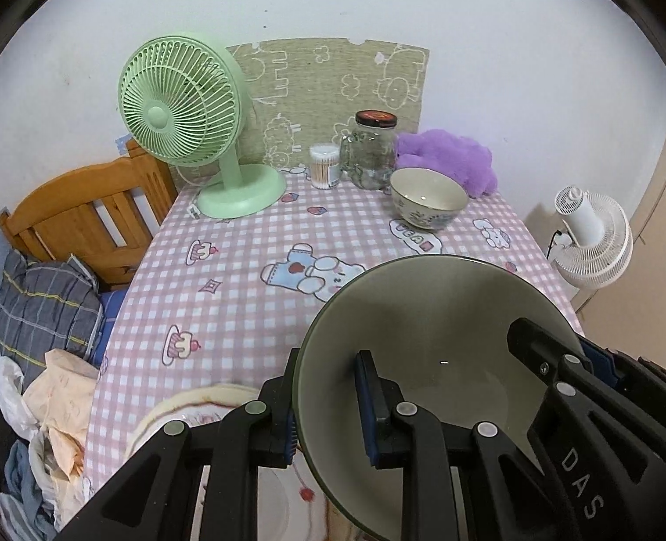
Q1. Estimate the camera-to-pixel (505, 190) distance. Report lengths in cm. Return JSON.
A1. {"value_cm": 60}

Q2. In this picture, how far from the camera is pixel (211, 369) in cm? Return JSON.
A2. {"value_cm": 26}

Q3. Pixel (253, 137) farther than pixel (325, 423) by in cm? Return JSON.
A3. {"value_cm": 41}

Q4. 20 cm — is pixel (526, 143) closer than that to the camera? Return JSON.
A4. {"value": false}

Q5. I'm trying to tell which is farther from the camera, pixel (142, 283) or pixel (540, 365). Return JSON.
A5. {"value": "pixel (142, 283)"}

